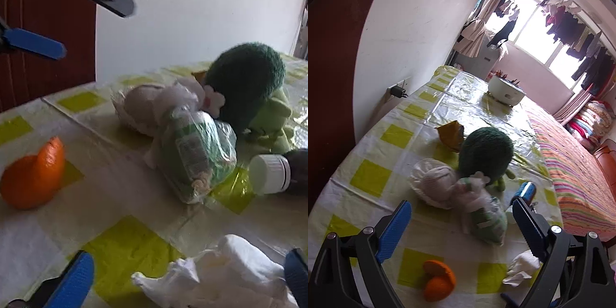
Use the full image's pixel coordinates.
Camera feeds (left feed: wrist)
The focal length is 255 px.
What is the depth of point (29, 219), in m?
0.157
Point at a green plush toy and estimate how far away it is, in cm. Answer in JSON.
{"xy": [247, 81], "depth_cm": 22.7}
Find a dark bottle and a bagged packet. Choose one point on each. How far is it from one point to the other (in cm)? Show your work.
Dark bottle: pixel (307, 170), depth ≈ 19.1 cm
Bagged packet: pixel (195, 155), depth ≈ 17.6 cm
Gap across the image ≈ 9.2 cm
Depth gap = 19.1 − 17.6 = 1.5 cm
Straight-line distance = √(gap across the image² + depth gap²) = √(9.2² + 1.5²) = 9.3 cm
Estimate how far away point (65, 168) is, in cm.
20.3
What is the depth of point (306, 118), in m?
0.372
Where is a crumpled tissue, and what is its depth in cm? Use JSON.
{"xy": [228, 288], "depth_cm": 11.4}
